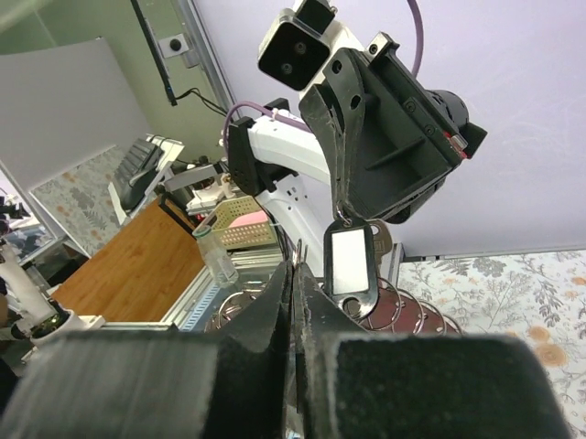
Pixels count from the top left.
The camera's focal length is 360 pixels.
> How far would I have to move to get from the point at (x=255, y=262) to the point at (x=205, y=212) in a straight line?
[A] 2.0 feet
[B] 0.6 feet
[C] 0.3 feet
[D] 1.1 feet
[A]
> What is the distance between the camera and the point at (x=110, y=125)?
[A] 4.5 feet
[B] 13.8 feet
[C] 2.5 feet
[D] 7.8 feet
[D]
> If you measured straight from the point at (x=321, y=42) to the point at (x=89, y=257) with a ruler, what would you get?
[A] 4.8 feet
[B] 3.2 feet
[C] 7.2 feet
[C]
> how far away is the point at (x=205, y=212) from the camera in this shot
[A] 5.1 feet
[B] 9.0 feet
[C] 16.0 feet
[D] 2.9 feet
[A]
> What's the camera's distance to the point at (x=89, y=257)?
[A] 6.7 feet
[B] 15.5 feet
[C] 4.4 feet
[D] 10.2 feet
[A]
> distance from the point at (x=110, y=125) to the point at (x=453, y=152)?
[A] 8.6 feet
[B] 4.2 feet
[A]
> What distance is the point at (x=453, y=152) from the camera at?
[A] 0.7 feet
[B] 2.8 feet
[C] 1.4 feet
[A]
